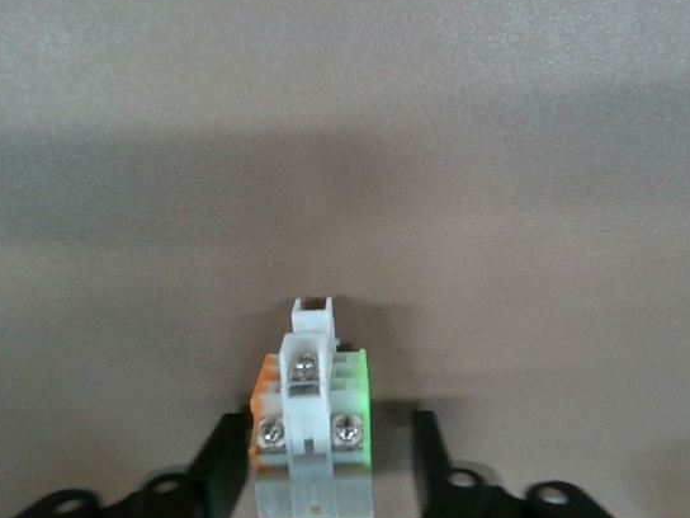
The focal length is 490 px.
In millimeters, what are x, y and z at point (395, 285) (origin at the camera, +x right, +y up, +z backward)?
(14, -7, -142)

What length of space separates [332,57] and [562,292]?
92 millimetres

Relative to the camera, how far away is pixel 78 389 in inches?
6.07

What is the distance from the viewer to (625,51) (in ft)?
0.39

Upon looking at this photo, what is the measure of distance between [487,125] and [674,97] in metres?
0.05

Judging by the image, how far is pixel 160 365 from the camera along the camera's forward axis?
0.496ft

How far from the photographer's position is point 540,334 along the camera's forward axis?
0.15 meters

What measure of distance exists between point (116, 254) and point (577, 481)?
0.17 m

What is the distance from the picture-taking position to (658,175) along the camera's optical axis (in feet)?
0.43

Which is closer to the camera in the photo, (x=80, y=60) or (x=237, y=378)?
(x=80, y=60)

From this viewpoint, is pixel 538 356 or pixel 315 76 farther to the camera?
pixel 538 356

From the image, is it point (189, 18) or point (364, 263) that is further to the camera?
point (364, 263)

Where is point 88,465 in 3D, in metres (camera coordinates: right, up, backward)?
(-0.084, -0.068, -0.164)

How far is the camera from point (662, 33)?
0.12 meters

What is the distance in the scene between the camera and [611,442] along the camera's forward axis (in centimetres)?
15.9

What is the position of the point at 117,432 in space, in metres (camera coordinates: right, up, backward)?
(-0.073, -0.055, -0.159)

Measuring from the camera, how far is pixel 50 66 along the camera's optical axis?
12.3 centimetres

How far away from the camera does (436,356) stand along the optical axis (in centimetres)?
14.9

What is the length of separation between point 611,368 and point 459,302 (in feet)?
0.18

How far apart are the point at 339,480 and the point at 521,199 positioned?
8.7 cm

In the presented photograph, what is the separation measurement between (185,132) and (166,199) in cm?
1.9
